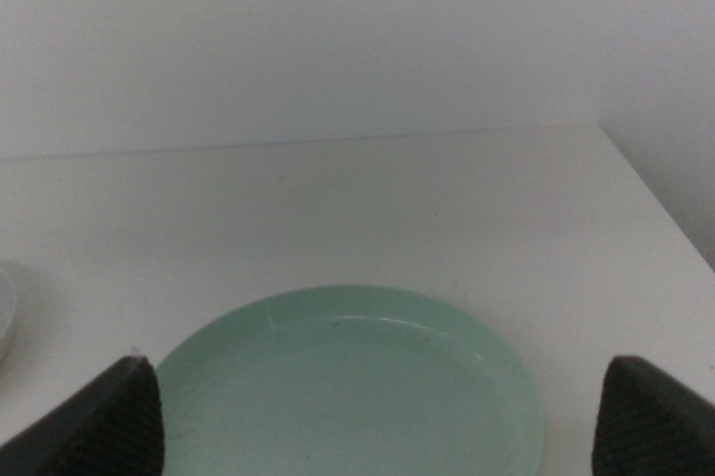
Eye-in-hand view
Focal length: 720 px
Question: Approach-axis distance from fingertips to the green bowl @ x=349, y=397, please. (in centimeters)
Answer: around 20.9 cm

